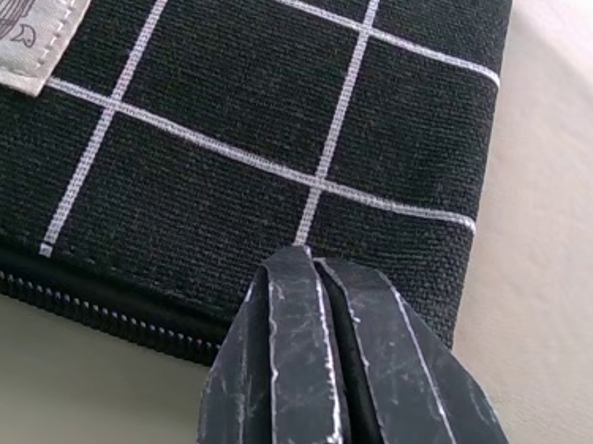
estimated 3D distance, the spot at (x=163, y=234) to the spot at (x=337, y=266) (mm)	28
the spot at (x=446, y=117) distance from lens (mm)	122
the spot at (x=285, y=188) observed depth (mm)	108
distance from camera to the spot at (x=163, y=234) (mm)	100
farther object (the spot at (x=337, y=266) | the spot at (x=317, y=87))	spot at (x=317, y=87)
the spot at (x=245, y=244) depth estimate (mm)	102
